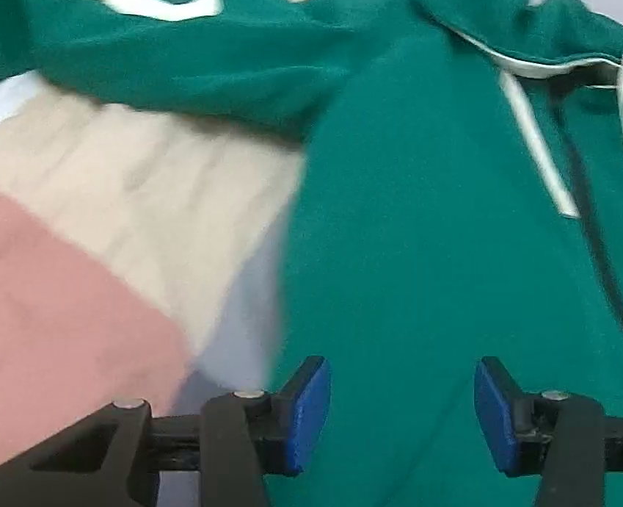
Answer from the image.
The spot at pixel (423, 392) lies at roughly 27.5 cm from the camera.
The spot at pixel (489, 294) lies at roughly 33.1 cm from the camera.
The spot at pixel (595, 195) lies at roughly 41.4 cm from the camera.
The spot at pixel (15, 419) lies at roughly 24.5 cm from the camera.
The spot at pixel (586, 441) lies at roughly 7.9 cm from the camera.
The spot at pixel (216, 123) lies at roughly 40.1 cm from the camera.
